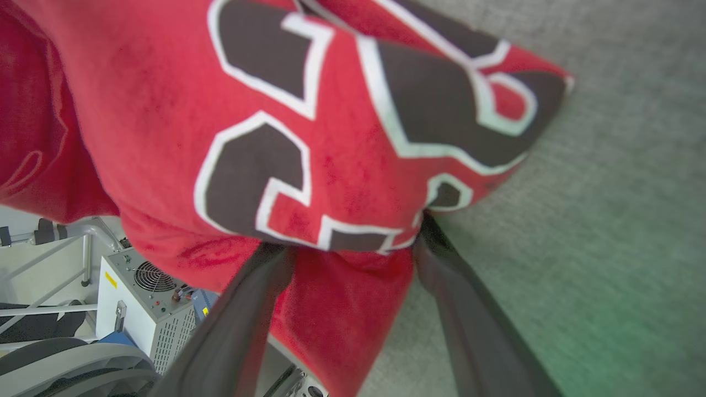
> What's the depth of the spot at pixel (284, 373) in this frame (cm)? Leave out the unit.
31.4
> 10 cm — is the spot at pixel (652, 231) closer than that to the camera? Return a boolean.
true
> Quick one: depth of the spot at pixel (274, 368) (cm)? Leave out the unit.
31.1
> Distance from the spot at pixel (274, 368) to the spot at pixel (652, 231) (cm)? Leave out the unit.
35.5
